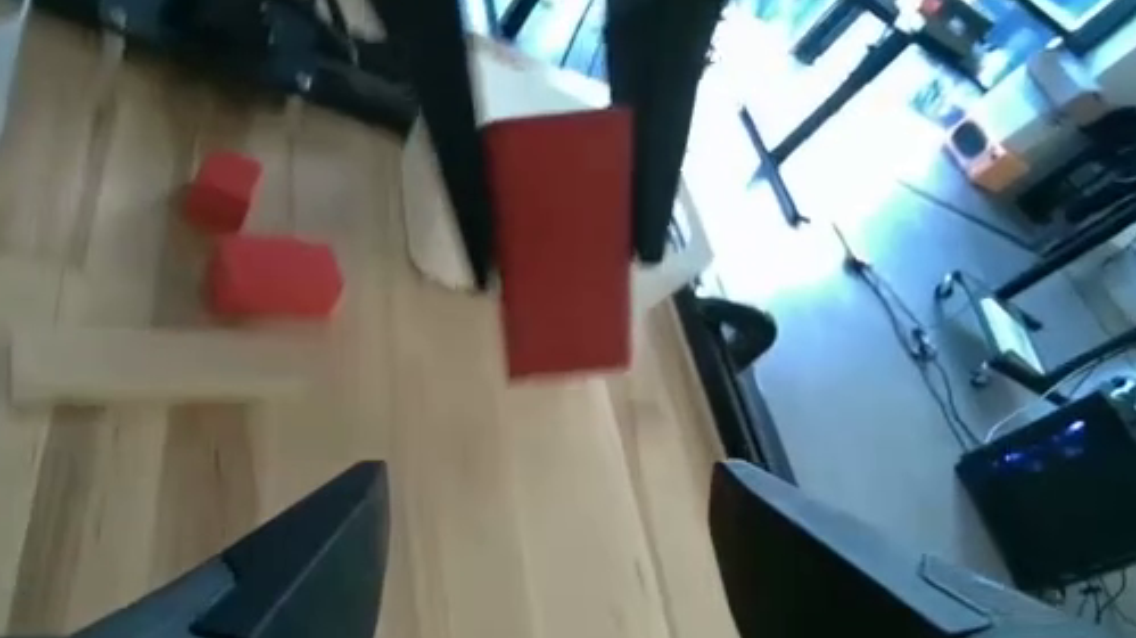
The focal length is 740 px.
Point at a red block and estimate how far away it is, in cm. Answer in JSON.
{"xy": [274, 274], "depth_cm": 37.2}
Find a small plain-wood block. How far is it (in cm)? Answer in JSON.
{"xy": [80, 365], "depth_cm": 31.7}
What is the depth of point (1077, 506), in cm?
235.3
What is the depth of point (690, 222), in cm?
54.4
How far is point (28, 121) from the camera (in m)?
0.37
